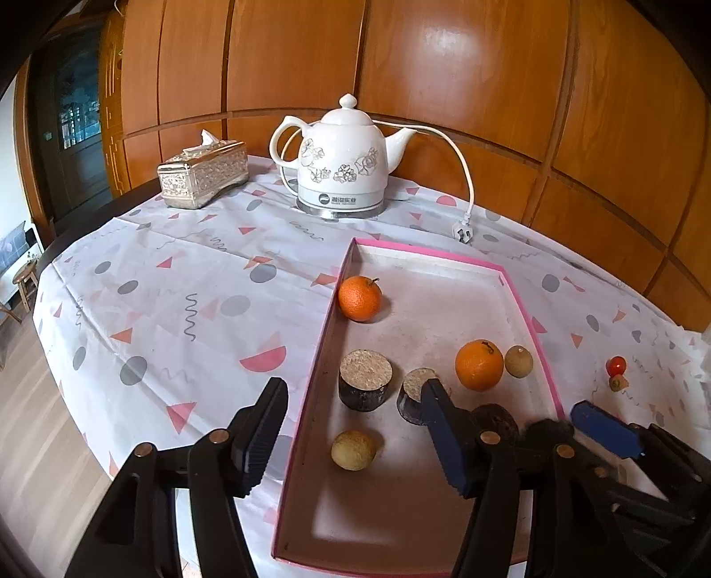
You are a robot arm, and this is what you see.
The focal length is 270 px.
1. which is deeper the spot at (241, 113) or the spot at (187, 452)
The spot at (241, 113).
2. which is deeper the spot at (382, 147) or the spot at (447, 489)
The spot at (382, 147).
3. which is deeper the spot at (567, 330) or the spot at (453, 440)
The spot at (567, 330).
4. Let me check the distance from the spot at (567, 330) to the spot at (447, 489).
0.271 m.
5. What's the camera's distance to the spot at (196, 275)?
0.274 m.
6. Could you tell me how far apart the spot at (241, 113) and the spot at (187, 452) really are?
0.734 m.
